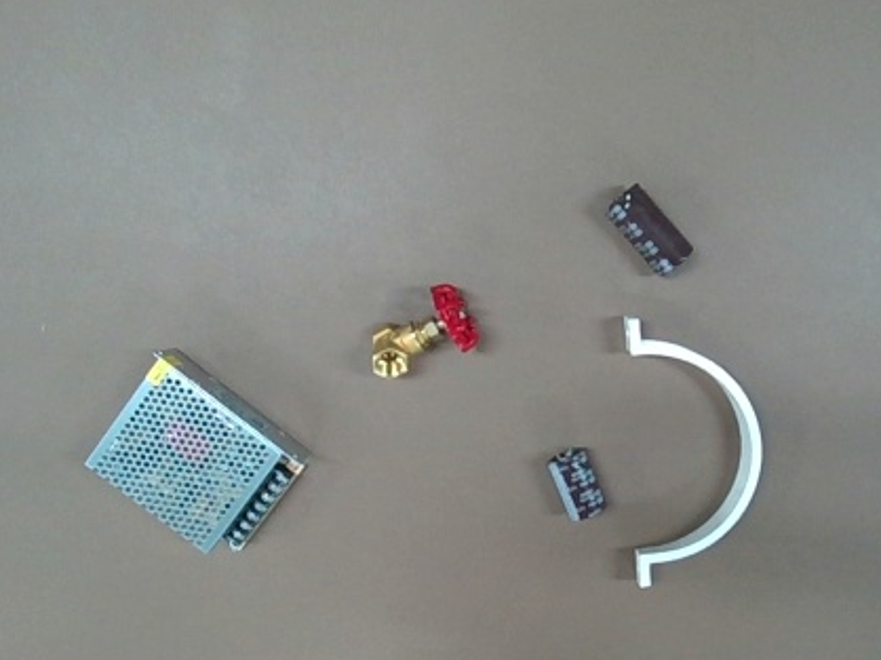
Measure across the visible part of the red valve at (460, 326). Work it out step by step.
Actual span ≈ 4.9 cm
Endpoints: (439, 285), (472, 349)
Apparent span = √((472 - 439)² + (349 - 285)²) = 72 px
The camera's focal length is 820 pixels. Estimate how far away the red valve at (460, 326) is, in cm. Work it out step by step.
Depth = focal length · actual span / apparent span = 820 · 4.9 / 72 = 55.8 cm
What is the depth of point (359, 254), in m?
0.588
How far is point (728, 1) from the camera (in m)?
0.553
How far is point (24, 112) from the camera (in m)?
0.576
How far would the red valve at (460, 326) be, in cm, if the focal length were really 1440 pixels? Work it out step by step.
Depth = focal length · actual span / apparent span = 1440 · 4.9 / 72 = 98.0 cm
